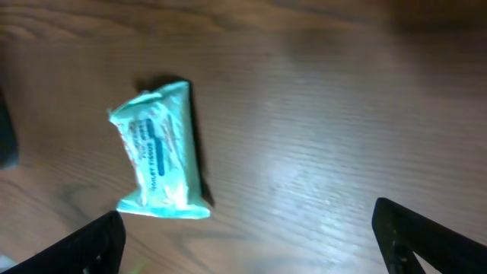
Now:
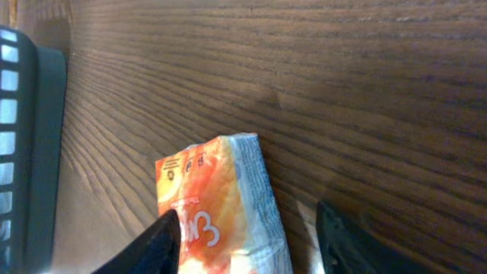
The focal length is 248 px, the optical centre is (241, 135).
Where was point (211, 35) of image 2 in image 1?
out of view
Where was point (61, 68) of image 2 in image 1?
out of view
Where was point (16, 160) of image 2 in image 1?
out of view
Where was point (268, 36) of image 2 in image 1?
out of view
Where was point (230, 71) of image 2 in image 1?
out of view
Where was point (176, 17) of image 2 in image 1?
out of view
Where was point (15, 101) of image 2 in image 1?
out of view
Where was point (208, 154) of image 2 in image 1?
out of view
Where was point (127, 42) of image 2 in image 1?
out of view
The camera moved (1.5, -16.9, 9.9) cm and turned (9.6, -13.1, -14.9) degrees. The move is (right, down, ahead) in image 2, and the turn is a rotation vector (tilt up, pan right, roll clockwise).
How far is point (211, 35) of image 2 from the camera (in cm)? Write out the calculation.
Match in image 1: out of view, so can't triangulate
Estimated depth ~ 13.9 cm
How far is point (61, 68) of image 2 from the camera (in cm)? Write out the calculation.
Match in image 1: out of view, so can't triangulate
Estimated depth ~ 30.3 cm
